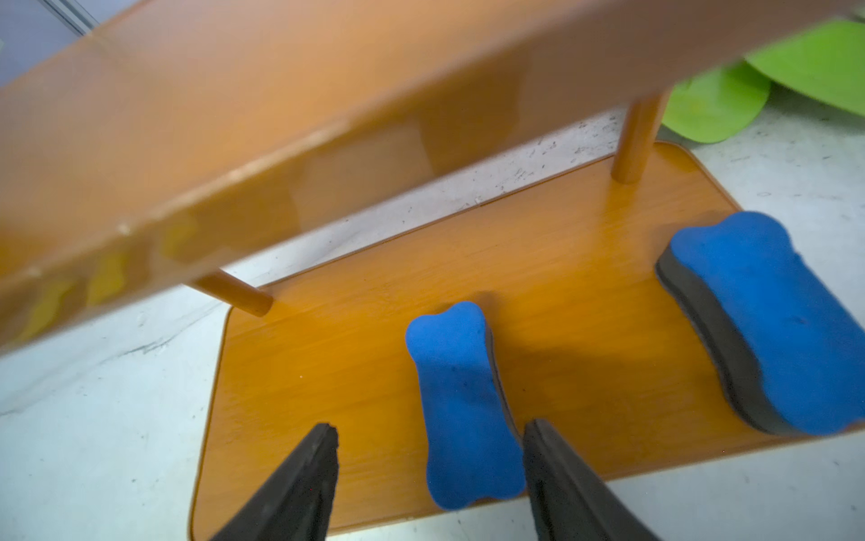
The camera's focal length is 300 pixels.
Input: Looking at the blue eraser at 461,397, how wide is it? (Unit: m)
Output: Roughly 0.033 m.
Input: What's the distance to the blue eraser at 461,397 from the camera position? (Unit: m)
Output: Roughly 0.120 m.
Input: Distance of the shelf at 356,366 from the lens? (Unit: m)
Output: Roughly 0.166 m.
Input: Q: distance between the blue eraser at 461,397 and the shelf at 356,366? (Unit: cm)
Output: Roughly 6.9 cm.
